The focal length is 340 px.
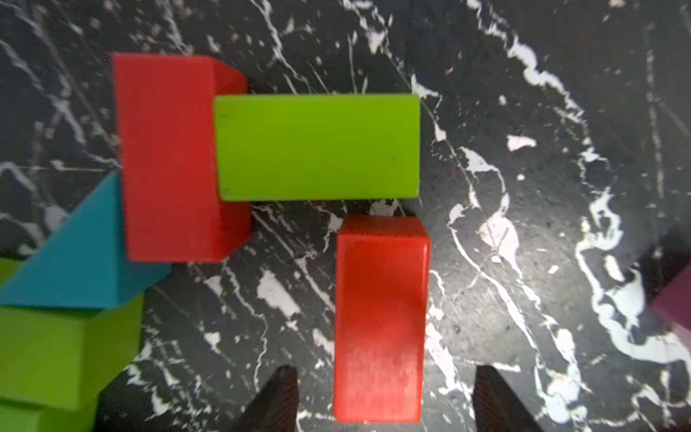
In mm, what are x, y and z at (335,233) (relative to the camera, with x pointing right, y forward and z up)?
(-3, 136, -6)

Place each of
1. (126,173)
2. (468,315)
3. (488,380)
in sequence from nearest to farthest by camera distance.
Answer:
(488,380) → (126,173) → (468,315)

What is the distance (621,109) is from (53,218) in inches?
8.58

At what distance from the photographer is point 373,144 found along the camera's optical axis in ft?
0.333

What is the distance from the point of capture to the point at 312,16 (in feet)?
0.396

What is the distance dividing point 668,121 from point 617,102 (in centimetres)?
2.2

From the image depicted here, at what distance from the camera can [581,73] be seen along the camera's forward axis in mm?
115

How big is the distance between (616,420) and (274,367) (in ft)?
0.484

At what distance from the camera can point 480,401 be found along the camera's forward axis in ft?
0.301

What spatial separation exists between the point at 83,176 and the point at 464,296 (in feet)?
0.495

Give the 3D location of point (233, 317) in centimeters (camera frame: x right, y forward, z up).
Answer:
(-4.3, 14.6, -3.7)

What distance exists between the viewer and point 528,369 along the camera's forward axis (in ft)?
0.458

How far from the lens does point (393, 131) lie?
10.0 cm

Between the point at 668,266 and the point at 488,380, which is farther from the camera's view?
the point at 668,266

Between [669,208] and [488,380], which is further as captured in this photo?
[669,208]

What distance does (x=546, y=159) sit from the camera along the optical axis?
0.122 metres

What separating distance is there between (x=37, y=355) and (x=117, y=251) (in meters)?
0.040

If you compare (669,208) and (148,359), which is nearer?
(669,208)

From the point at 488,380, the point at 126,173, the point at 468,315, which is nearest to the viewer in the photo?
the point at 488,380

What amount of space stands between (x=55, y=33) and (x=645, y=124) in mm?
218

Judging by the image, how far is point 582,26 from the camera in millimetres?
112

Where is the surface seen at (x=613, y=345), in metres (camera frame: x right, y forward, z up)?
(0.112, 0.135, -0.051)

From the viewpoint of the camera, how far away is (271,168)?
104 millimetres
